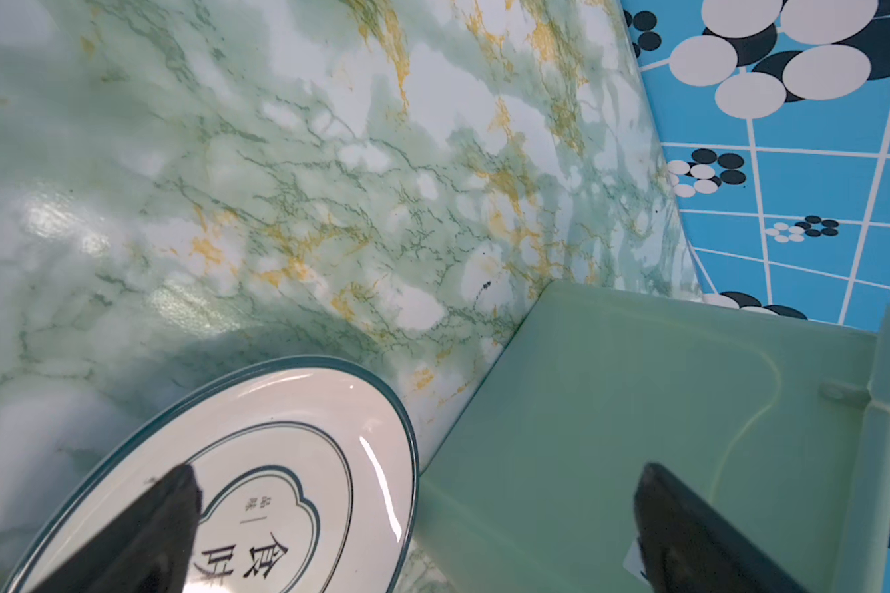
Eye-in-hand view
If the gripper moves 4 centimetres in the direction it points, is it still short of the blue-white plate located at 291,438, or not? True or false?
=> True
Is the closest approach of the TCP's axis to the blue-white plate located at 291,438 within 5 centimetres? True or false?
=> False
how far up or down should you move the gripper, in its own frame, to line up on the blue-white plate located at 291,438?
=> 9.0 centimetres down
